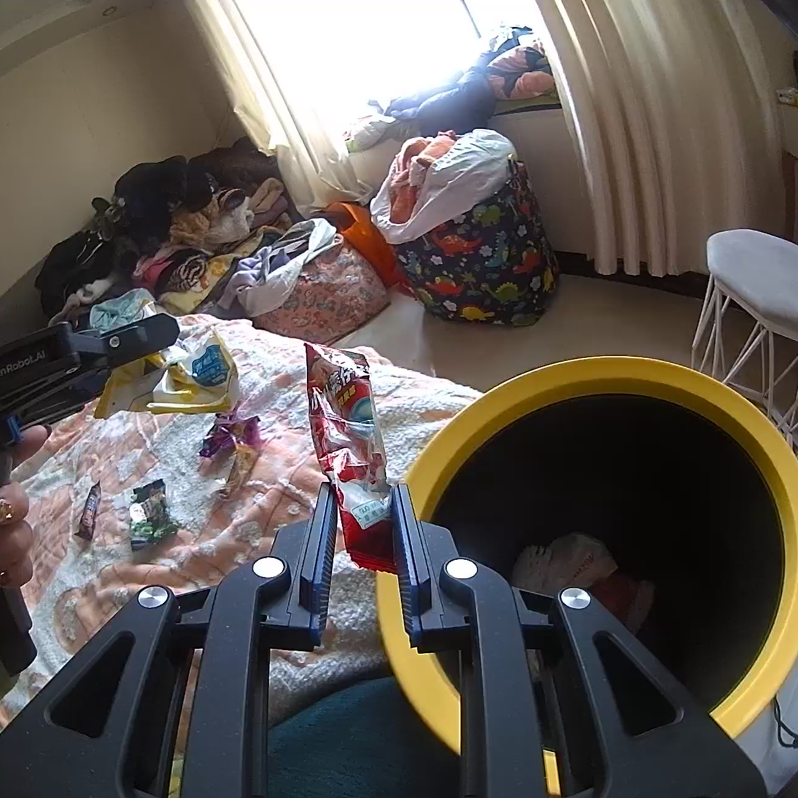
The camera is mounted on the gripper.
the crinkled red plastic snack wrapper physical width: 0.022 m
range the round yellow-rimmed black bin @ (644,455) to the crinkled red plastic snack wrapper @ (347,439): 0.243 m
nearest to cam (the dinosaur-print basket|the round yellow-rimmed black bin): the round yellow-rimmed black bin
